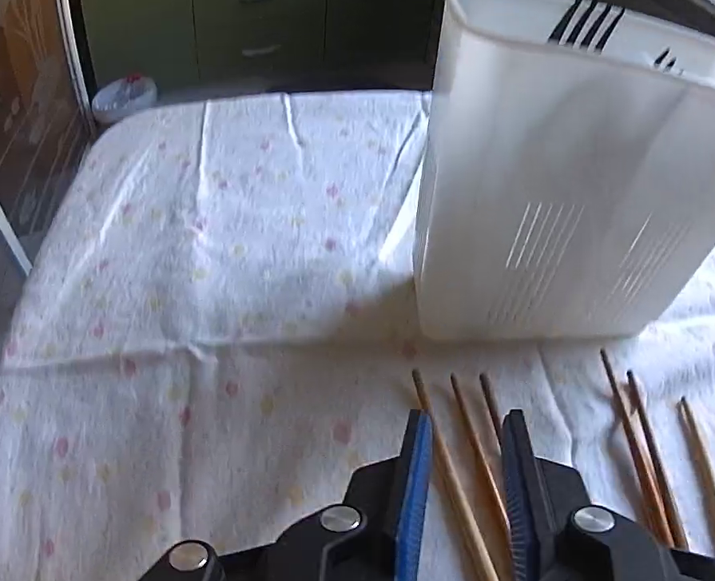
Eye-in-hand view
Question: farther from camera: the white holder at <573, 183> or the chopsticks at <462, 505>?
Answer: chopsticks

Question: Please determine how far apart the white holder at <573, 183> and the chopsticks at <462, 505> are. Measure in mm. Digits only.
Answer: 136

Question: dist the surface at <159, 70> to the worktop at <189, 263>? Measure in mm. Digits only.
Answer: 1660

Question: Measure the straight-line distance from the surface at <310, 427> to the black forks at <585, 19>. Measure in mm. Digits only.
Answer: 211

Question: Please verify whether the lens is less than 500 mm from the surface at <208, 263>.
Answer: Yes.

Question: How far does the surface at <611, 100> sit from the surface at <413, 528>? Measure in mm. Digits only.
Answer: 132

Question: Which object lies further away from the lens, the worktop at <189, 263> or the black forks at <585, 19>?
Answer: worktop

